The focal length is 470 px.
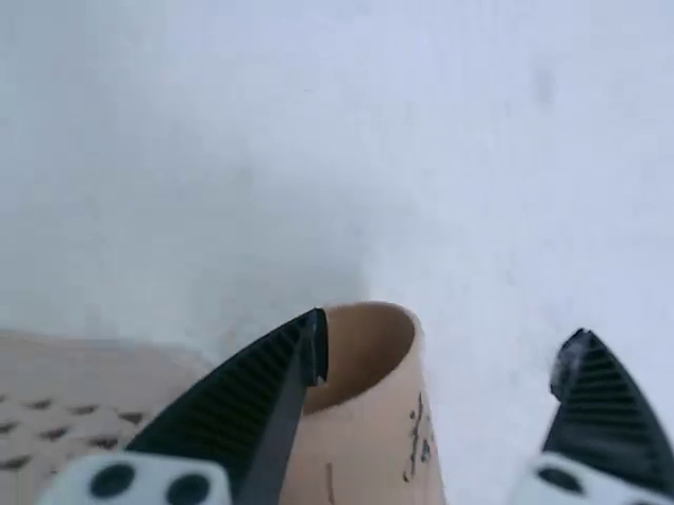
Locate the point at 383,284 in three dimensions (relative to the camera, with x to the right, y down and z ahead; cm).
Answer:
(1.5, 1.3, 20.1)

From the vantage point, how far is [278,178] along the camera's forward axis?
0.195 meters

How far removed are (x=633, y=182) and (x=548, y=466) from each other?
15.1 centimetres

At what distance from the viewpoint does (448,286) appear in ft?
0.655

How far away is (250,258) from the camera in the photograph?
0.201m

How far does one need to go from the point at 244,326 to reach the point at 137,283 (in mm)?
50

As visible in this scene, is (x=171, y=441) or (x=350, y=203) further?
(x=350, y=203)

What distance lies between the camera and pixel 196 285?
20.5 cm

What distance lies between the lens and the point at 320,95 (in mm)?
189

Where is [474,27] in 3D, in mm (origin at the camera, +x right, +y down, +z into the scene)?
(48, -86, 182)

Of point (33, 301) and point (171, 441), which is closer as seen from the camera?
point (171, 441)

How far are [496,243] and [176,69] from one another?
147mm

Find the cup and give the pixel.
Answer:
(370,410)

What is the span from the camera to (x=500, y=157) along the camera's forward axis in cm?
18.9

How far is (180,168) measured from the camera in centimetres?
19.7

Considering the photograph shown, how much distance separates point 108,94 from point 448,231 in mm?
149

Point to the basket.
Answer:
(75, 410)

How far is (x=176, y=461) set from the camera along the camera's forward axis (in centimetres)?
7.8
